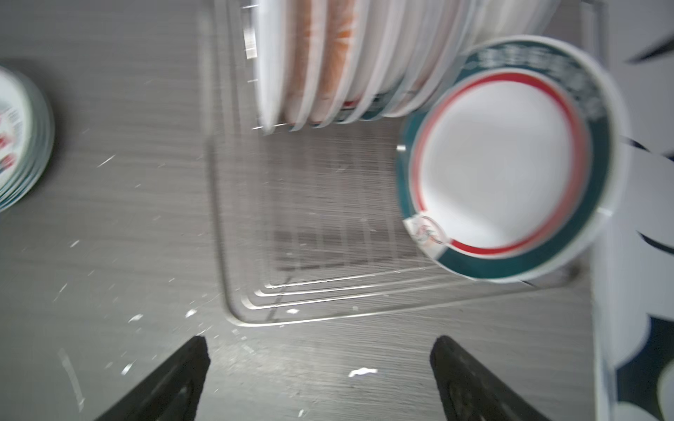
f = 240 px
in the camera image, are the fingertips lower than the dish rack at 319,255 Yes.
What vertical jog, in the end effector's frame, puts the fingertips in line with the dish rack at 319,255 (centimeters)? 10.1 centimeters down.
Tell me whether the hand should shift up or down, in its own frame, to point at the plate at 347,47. Up.
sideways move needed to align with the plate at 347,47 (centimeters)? 2.2 centimeters right.
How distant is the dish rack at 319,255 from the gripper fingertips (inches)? 8.7 inches.
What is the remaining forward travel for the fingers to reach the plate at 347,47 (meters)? 0.150 meters.
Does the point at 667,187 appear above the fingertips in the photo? Yes.
